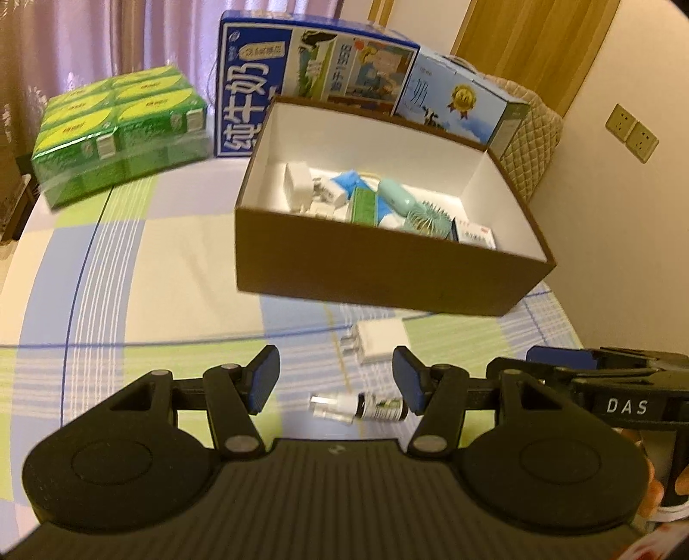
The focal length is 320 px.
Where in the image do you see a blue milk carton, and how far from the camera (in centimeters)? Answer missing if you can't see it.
<258, 99>, 39.5 cm
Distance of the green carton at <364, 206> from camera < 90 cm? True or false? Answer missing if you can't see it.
True.
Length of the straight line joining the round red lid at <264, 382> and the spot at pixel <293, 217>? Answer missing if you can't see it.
missing
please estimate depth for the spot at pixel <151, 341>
~27.2 cm.
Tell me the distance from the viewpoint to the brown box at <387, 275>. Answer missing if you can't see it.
~31.1 cm.
